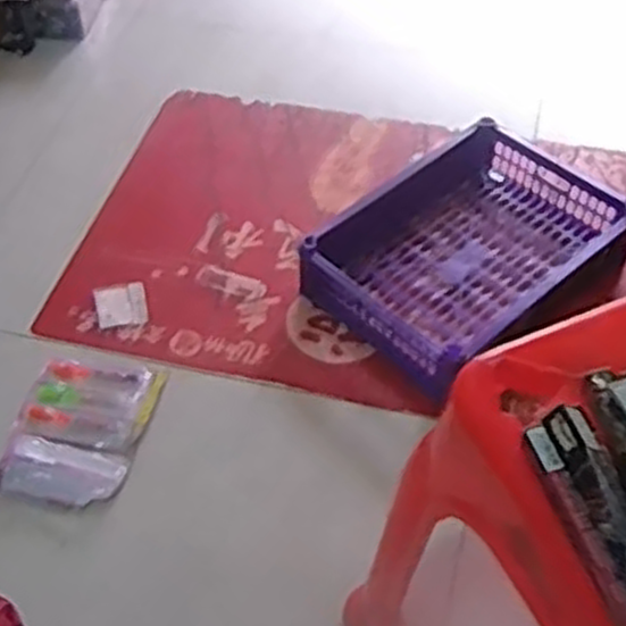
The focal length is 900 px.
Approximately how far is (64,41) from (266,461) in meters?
1.092

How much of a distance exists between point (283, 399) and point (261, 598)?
28.0cm

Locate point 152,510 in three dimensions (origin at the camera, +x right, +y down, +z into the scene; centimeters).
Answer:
(-20.2, 24.9, 112.1)

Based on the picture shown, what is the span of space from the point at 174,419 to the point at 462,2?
1218 millimetres

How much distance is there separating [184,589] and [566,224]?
0.758 meters

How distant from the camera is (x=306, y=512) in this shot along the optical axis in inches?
43.53

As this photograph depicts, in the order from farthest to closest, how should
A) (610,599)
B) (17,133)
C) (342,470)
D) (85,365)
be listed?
1. (17,133)
2. (85,365)
3. (342,470)
4. (610,599)

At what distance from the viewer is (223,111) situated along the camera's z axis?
166.6 centimetres

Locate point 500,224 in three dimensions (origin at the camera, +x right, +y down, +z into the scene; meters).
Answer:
(0.285, -0.135, 1.382)

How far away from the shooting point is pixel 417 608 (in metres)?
1.085

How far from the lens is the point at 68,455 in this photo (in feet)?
3.788

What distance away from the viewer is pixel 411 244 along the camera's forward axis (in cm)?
137.6

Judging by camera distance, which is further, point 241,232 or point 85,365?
point 241,232

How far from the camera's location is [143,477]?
1146 mm

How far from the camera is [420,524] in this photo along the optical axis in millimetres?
717

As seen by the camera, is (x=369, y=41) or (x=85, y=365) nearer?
(x=85, y=365)

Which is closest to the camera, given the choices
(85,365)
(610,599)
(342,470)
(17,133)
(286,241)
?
(610,599)

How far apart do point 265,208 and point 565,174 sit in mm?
470

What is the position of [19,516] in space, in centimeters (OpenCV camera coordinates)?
(-36.3, 25.2, 110.0)

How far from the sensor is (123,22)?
1870mm

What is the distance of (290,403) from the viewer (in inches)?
48.02

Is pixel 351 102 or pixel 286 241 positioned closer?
pixel 286 241

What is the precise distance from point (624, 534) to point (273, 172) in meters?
1.115
